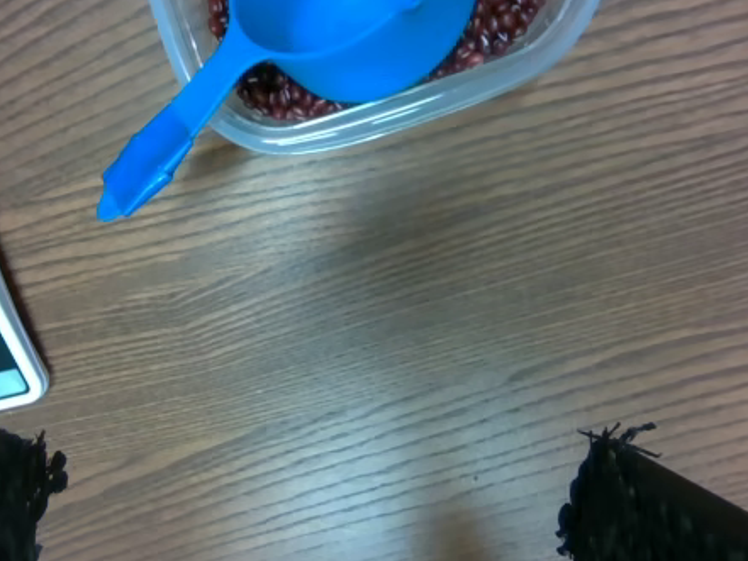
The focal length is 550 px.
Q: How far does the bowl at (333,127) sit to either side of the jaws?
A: 0.2 inches to the right
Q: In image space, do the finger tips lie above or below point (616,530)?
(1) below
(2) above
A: 2
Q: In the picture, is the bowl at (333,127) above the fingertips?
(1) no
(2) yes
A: 2
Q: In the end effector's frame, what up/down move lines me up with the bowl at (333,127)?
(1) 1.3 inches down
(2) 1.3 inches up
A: 2
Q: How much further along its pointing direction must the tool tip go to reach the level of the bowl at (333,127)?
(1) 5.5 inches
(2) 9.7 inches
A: 1
